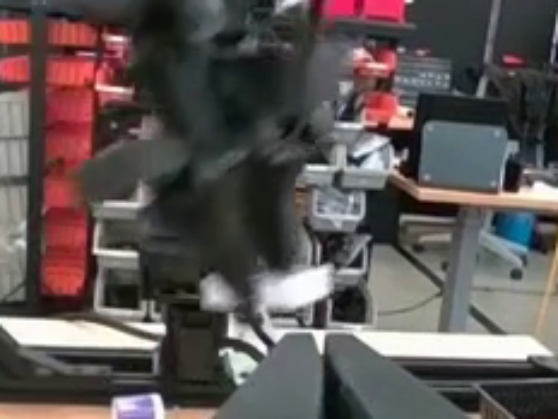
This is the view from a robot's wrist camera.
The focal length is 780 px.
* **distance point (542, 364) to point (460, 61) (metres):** 4.456
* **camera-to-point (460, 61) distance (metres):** 4.974
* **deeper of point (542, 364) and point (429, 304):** point (429, 304)
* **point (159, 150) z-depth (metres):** 0.379
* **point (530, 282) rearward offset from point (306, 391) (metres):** 3.837
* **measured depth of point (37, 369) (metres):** 0.608
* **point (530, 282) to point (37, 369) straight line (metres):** 3.618
